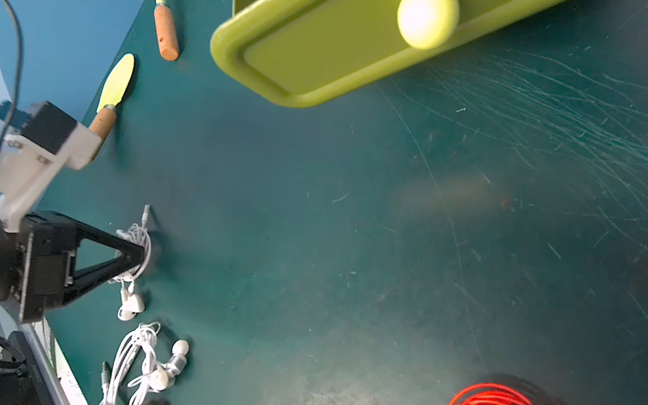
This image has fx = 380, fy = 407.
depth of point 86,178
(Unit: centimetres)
55
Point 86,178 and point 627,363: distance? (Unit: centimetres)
61
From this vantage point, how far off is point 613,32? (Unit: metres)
0.21
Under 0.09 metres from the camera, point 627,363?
No
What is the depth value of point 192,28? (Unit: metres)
0.51
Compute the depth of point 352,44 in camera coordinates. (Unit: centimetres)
18
